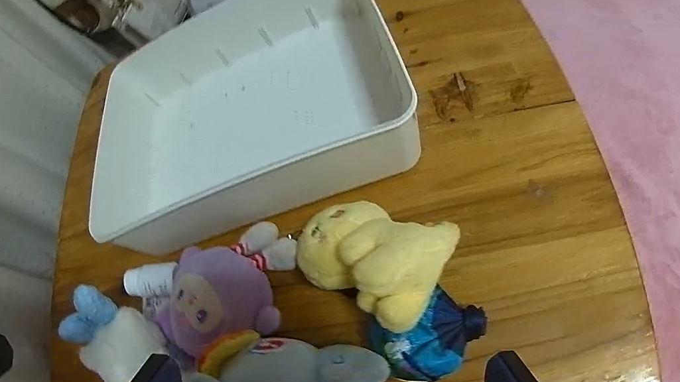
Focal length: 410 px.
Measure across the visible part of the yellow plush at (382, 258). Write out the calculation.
Actual size ≈ 9.4 cm
Edge pixels: (308, 222), (436, 284)
Size in the image = √((436 - 308)² + (284 - 222)²) = 142 px
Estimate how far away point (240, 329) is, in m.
0.28
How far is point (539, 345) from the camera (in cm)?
25.4
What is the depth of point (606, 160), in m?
0.38
